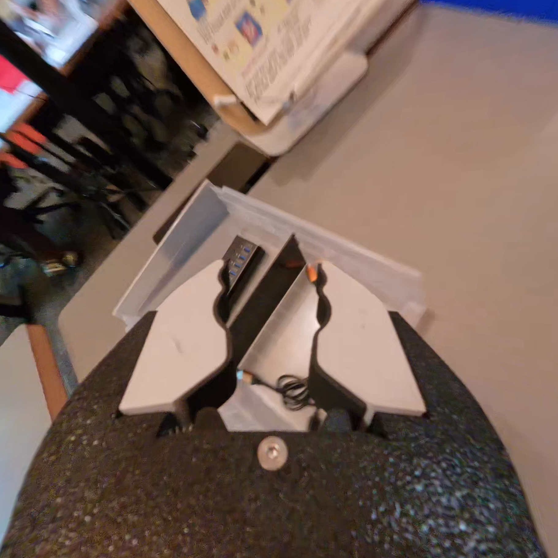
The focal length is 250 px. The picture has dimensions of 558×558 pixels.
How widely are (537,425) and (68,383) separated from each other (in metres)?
0.682

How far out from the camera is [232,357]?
0.073 m

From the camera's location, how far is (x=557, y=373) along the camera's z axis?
22.8cm

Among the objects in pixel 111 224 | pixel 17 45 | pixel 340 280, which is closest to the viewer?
pixel 340 280

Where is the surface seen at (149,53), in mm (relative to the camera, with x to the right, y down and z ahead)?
(-1133, -1965, 2170)

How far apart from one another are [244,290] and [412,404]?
0.317m

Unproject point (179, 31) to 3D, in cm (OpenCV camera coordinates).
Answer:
(-10.3, -25.4, 25.6)

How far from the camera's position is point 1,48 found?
41.0 centimetres

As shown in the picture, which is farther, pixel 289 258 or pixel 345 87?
pixel 345 87

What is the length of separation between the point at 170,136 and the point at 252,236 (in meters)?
1.878

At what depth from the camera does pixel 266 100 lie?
0.303 metres

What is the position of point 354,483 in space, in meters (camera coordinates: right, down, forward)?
(0.014, 0.037, 0.044)

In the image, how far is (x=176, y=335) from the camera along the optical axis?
0.080 metres

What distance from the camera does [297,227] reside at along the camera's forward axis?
269 mm

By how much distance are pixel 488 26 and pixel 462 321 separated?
0.431 meters

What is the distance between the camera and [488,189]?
297mm

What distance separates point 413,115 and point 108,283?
1.968ft

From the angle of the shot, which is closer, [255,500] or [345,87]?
[255,500]

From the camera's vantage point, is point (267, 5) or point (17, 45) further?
point (17, 45)

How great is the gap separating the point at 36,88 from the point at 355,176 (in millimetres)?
1408

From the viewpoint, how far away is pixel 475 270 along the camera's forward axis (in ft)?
0.903

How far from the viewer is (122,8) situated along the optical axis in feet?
3.405

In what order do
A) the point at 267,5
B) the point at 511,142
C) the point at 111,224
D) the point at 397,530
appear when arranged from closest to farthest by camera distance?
the point at 397,530 → the point at 267,5 → the point at 511,142 → the point at 111,224
